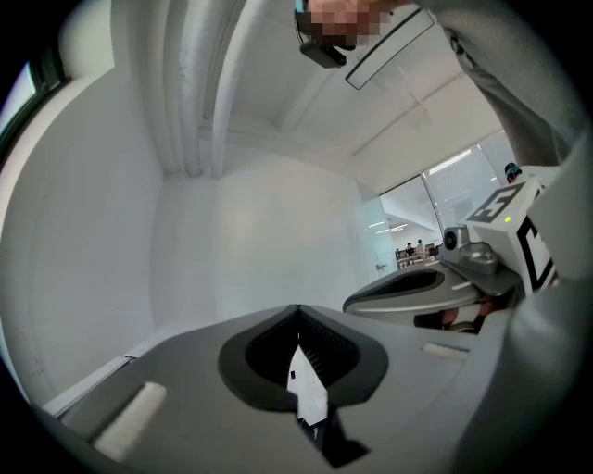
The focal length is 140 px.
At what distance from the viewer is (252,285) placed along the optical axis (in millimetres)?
1075

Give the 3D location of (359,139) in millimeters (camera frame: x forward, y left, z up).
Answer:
(2215, -1203, 1874)

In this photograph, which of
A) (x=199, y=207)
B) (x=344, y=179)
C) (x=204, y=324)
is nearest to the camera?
(x=204, y=324)

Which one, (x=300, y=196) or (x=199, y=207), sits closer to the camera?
(x=199, y=207)

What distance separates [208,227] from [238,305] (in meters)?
0.665

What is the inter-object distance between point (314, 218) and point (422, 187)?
2407 millimetres

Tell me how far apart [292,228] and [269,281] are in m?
0.555

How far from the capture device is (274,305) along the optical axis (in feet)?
3.643

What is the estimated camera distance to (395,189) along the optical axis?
223.4 cm

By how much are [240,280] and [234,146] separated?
140.0 centimetres

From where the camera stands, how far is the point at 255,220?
121.9 centimetres

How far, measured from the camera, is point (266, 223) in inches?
49.67

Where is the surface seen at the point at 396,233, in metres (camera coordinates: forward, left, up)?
(3.690, -2.977, 0.112)

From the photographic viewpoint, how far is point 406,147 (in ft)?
5.954

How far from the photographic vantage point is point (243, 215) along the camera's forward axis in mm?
1182

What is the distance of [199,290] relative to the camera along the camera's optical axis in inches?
34.88

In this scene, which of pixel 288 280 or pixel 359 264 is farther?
pixel 359 264

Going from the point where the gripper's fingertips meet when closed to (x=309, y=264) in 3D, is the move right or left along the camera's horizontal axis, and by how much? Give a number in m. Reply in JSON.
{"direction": "right", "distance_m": 0.123}

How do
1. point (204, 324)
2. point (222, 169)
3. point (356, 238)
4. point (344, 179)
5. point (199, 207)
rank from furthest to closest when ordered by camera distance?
point (344, 179) → point (356, 238) → point (222, 169) → point (199, 207) → point (204, 324)

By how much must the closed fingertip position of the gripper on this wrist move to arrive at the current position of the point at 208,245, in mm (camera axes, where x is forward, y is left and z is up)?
(886, 697, -12)

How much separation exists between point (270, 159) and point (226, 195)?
69.6 centimetres

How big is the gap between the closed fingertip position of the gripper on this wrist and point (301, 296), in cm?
123.3

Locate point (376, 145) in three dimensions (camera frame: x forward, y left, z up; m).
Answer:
(2.212, -1.546, 1.780)

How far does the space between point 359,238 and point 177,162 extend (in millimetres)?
2141

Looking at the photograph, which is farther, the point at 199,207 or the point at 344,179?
the point at 344,179

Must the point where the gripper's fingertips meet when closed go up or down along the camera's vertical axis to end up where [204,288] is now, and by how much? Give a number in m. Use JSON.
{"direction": "down", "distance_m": 0.329}

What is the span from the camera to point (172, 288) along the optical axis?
794 millimetres
